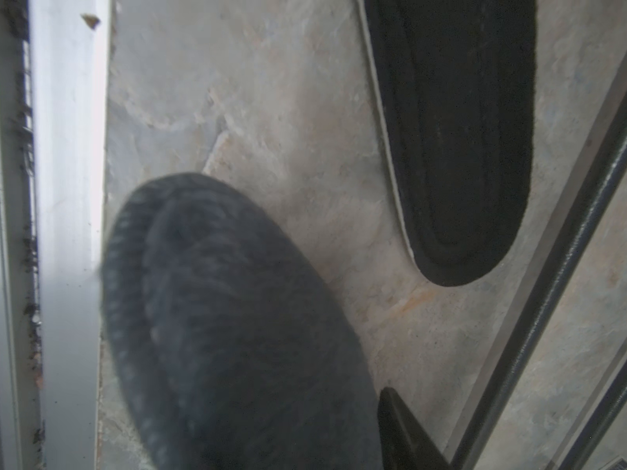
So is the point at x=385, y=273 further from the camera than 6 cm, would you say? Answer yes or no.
yes
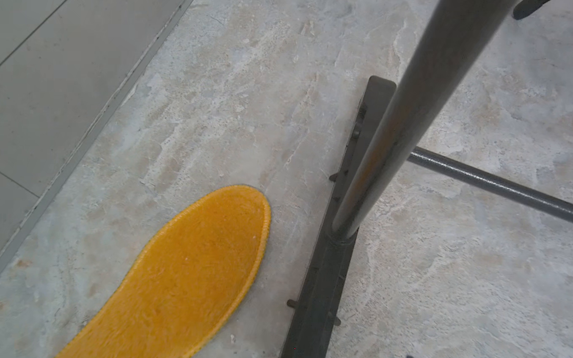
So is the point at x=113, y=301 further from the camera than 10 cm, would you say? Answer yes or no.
yes
